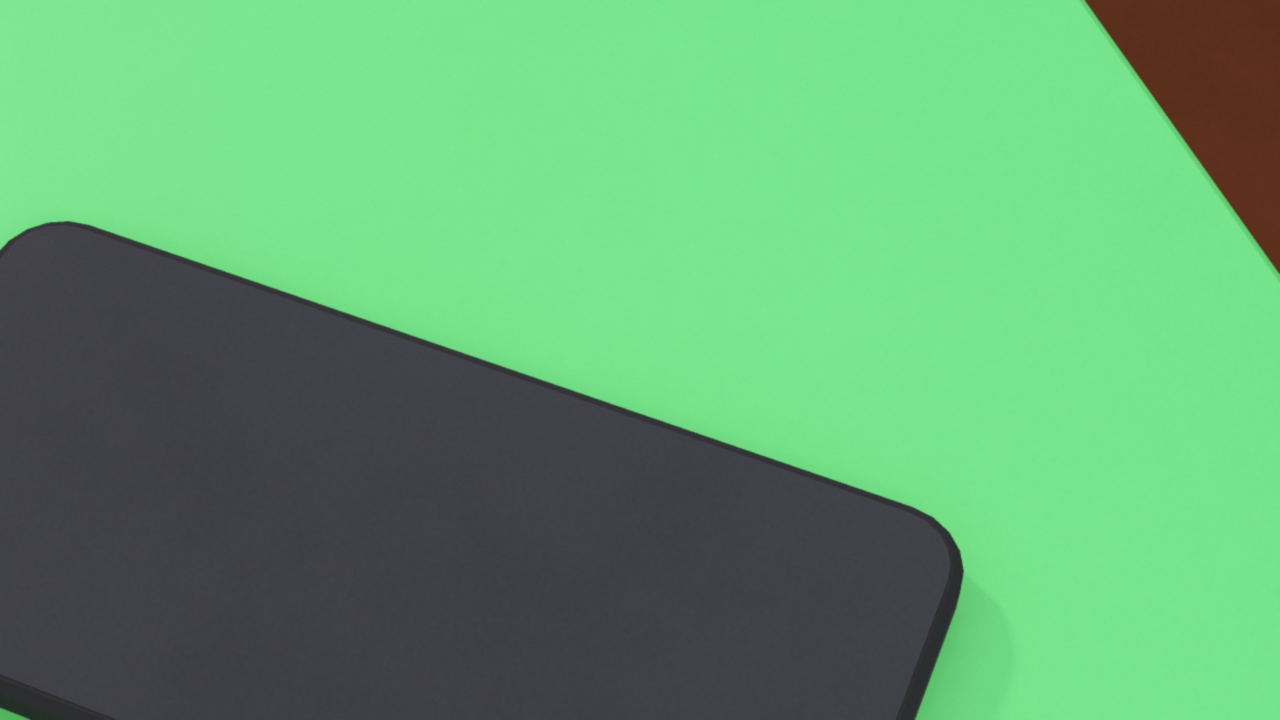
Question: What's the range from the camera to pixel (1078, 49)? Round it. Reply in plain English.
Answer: In camera coordinates, pixel (1078, 49) has a depth of 39 cm.

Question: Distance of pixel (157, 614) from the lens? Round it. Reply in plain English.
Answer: The z-distance from the camera to pixel (157, 614) is 33 cm.

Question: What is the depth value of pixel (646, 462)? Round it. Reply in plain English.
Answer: The camera is separated from pixel (646, 462) by 34 cm.

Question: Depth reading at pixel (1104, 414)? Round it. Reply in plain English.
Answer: The image puts pixel (1104, 414) at a depth of 35 cm.

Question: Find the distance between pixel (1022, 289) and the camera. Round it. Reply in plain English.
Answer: The camera is separated from pixel (1022, 289) by 37 cm.

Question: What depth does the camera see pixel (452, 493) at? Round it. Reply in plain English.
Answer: Pixel (452, 493) appears at a camera distance of 34 cm.

